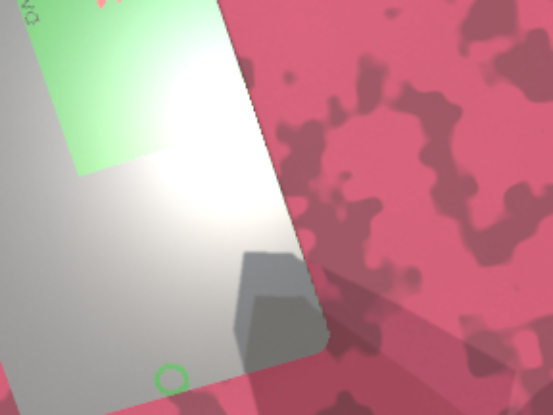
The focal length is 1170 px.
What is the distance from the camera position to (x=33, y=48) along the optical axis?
18.6 cm

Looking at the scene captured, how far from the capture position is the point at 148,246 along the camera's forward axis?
0.619ft

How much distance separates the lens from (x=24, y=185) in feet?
0.625

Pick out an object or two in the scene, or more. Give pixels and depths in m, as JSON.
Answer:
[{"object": "card", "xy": [93, 135], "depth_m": 0.187}]

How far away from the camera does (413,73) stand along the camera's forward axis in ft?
0.579
